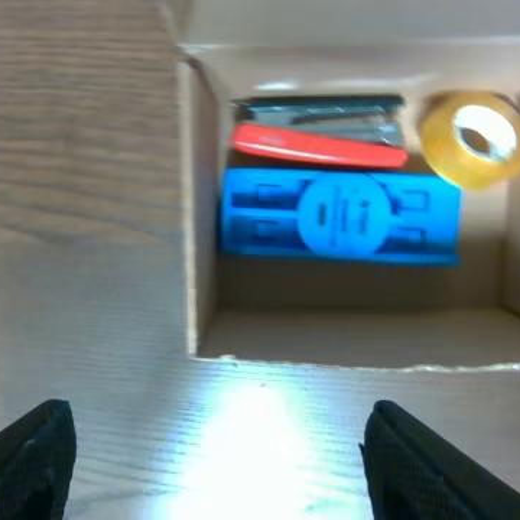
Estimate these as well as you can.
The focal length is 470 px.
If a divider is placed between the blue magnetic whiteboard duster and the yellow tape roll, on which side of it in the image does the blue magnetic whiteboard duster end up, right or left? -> Left.
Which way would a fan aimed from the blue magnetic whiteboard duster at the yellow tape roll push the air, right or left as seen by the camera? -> Right.
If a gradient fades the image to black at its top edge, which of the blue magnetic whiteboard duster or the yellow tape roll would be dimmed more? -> The yellow tape roll.
